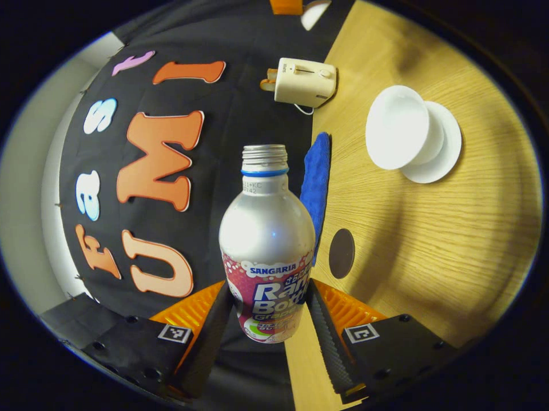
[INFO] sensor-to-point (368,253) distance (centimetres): 21.2
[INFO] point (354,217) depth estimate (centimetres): 26.6
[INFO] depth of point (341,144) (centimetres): 35.4
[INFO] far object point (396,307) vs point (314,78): point (314,78)
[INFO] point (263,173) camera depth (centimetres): 8.9
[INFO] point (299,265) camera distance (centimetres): 9.5
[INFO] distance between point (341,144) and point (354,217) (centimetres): 19.2
